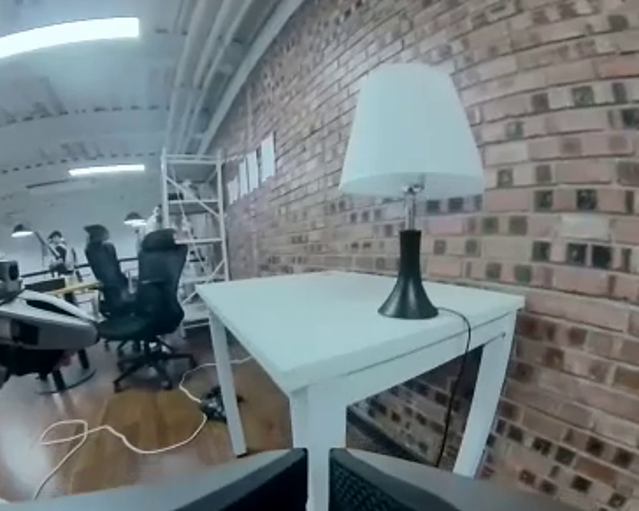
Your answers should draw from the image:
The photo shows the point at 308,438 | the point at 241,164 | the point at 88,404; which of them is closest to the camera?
the point at 308,438

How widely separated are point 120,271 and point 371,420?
243.6 centimetres

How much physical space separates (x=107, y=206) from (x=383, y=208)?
5.618 m

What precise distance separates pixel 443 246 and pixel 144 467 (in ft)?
4.778

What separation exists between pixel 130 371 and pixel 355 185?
6.571 ft

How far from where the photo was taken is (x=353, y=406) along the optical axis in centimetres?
112.0

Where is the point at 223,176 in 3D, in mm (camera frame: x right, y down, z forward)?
(-1032, -890, 2866)

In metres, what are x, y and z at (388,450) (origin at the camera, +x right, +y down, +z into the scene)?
(0.303, 0.809, 0.903)

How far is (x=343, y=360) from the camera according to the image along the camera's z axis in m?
0.256

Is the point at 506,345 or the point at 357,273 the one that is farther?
the point at 357,273

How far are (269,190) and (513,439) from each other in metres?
1.824

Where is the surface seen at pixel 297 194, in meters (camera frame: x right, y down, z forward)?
(-0.120, -0.342, 1.494)

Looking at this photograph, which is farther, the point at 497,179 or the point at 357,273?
the point at 357,273

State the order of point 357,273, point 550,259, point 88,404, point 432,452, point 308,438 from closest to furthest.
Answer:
point 308,438 < point 550,259 < point 432,452 < point 357,273 < point 88,404

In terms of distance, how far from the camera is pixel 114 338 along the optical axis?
1.403 metres

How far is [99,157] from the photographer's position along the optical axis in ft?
13.132

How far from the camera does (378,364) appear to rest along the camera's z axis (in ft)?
0.965

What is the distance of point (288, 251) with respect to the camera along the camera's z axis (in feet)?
5.301

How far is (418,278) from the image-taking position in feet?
1.312

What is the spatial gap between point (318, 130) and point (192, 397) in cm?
166.7

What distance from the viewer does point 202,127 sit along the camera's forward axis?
12.239 ft

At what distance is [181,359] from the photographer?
1.978 m

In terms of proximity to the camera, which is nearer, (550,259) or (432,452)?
(550,259)
